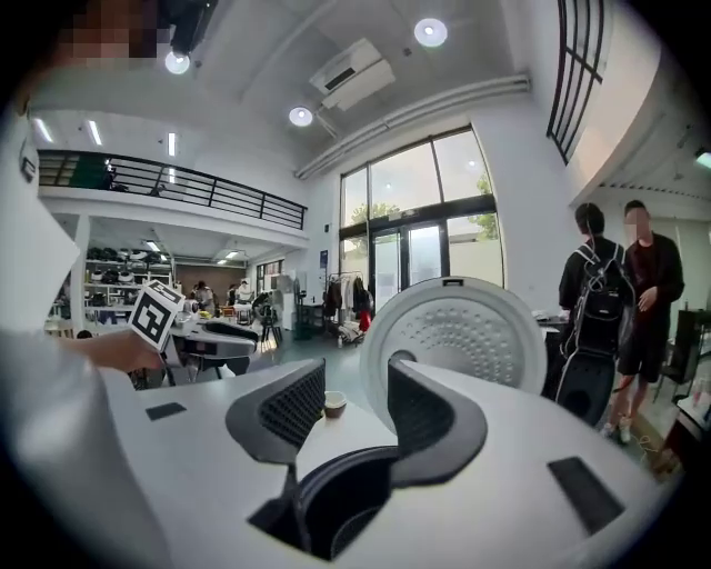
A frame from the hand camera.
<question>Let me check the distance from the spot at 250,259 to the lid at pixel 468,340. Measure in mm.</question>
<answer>roughly 8271 millimetres</answer>
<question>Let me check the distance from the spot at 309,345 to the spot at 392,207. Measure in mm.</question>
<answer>roughly 3450 millimetres</answer>
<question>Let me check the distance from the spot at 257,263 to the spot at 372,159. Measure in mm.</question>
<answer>roughly 6134 millimetres</answer>
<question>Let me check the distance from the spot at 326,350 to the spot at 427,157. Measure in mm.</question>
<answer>roughly 4487 millimetres</answer>
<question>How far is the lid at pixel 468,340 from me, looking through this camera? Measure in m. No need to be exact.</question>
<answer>The camera is 0.19 metres from the lid at pixel 468,340.</answer>
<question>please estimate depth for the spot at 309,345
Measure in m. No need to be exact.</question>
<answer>3.31 metres or so.</answer>
